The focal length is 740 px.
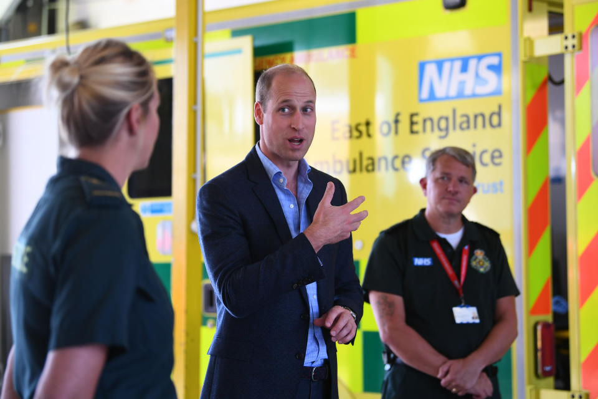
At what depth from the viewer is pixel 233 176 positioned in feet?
7.17

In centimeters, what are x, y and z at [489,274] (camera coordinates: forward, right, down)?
(287, 74, 29)

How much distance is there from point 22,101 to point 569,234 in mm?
3416

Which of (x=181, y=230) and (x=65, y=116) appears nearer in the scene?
(x=65, y=116)

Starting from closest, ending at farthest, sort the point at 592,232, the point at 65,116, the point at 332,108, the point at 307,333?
1. the point at 65,116
2. the point at 307,333
3. the point at 592,232
4. the point at 332,108

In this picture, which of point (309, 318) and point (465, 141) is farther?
point (465, 141)

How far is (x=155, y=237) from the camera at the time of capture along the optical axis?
3885 mm

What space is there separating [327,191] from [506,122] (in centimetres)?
122

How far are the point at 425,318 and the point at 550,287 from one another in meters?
0.58

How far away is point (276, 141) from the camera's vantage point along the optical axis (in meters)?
2.22

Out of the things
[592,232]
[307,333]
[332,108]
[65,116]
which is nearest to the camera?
[65,116]

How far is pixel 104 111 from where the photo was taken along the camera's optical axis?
1402 mm

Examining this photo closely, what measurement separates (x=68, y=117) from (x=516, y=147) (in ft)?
6.59

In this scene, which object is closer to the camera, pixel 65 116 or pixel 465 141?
pixel 65 116

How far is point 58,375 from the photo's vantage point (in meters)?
1.24

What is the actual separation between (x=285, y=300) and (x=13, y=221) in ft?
10.4

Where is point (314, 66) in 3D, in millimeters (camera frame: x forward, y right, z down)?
(3471, 72, -623)

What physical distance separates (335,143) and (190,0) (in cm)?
104

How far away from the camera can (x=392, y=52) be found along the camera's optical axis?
3.26 metres

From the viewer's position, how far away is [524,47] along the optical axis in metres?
2.93

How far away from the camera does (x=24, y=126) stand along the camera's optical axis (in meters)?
4.72

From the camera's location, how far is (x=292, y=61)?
354 centimetres

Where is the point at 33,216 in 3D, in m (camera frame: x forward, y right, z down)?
(1.39, -0.50, 0.03)
